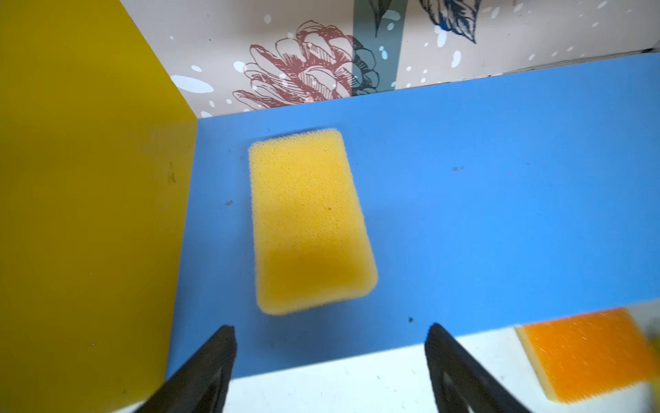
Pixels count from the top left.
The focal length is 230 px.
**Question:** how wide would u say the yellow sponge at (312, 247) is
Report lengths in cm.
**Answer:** 7.0

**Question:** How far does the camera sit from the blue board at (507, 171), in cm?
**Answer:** 18.6

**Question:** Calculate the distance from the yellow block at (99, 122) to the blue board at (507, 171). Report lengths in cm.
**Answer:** 26.8

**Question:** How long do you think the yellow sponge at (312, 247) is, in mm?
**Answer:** 113

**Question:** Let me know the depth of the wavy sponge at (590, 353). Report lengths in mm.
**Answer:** 236

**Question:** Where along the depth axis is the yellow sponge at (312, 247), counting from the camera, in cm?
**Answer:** 14.2

